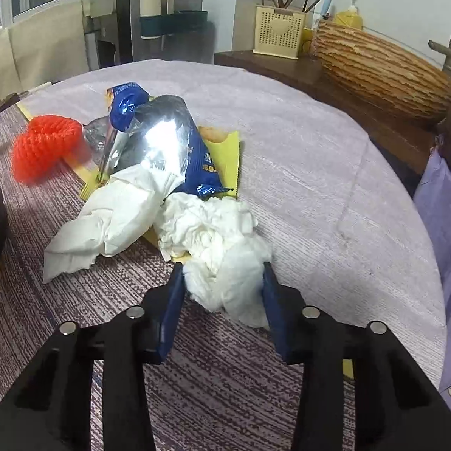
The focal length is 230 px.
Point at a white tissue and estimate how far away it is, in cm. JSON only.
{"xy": [225, 268], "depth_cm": 10.8}
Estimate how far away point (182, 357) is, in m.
0.103
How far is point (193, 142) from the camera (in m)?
0.149
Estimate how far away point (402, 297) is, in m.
0.124
